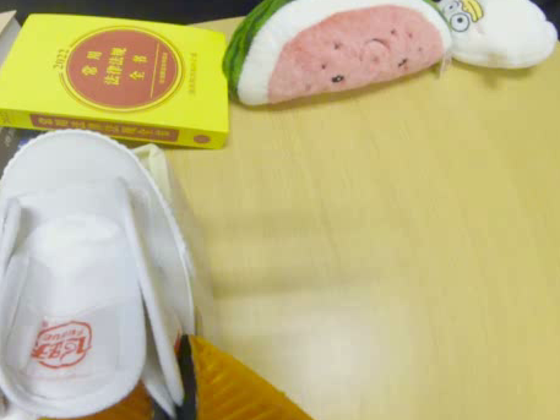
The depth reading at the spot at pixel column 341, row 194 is 16.7 in.
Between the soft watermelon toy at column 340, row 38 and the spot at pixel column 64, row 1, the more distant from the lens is the spot at pixel column 64, row 1.
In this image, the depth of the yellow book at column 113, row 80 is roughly 14.7 in.
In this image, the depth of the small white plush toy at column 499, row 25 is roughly 16.8 in.
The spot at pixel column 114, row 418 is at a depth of 3.5 in.
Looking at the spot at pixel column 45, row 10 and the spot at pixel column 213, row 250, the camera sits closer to the spot at pixel column 213, row 250.
